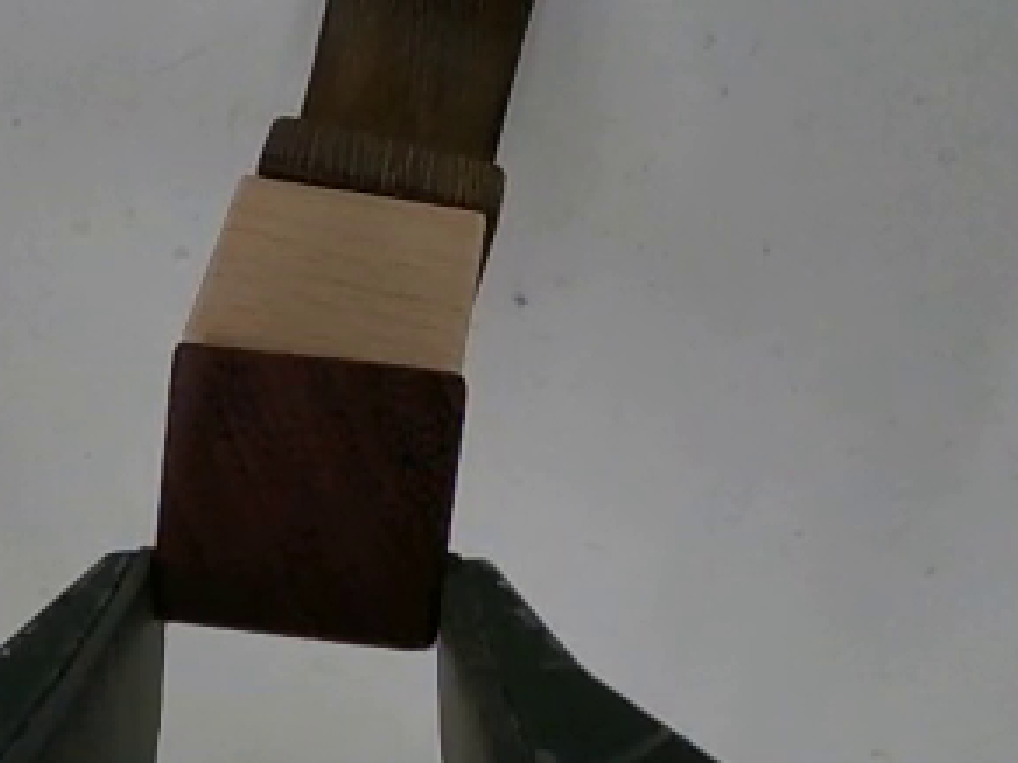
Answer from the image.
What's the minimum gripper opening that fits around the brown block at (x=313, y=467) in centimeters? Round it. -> about 3 centimetres
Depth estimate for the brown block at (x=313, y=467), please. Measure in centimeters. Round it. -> about 14 centimetres
